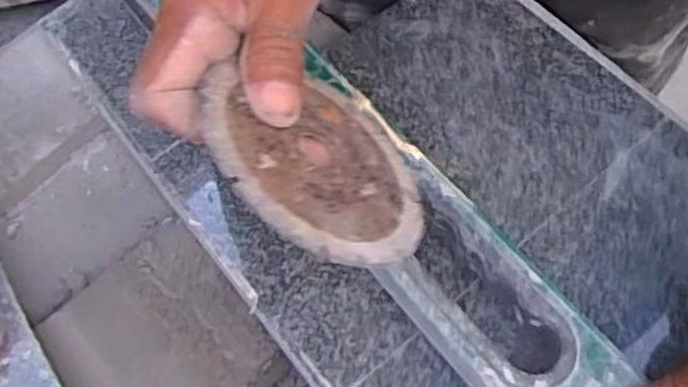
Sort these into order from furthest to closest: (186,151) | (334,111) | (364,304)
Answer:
(186,151) → (364,304) → (334,111)

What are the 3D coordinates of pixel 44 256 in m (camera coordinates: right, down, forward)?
(-0.173, 0.034, 0.437)

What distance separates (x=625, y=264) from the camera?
0.385m

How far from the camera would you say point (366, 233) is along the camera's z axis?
11.20 inches

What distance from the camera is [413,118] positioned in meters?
0.428

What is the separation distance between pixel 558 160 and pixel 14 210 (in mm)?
322

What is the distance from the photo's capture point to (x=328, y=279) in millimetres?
387

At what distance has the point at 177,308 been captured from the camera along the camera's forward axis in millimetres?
404

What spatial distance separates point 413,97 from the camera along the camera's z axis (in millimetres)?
434

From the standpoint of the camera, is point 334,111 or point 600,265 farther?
point 600,265

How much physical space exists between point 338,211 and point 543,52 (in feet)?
0.738

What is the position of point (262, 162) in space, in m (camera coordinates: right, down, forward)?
(-0.030, -0.013, 0.272)

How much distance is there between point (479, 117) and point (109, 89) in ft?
0.729

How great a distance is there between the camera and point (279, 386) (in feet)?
1.301

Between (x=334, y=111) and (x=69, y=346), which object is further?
(x=69, y=346)

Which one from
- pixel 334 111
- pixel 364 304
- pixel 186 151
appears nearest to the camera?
pixel 334 111

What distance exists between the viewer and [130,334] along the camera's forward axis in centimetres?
40.1

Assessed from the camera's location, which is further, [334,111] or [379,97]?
[379,97]

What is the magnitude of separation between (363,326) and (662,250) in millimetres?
161

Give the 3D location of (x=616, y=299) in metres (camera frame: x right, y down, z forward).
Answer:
(0.138, 0.051, 0.377)

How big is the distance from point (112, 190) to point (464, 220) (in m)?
0.218

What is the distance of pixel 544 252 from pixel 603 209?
0.139 ft

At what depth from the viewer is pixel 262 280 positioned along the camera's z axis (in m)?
0.387
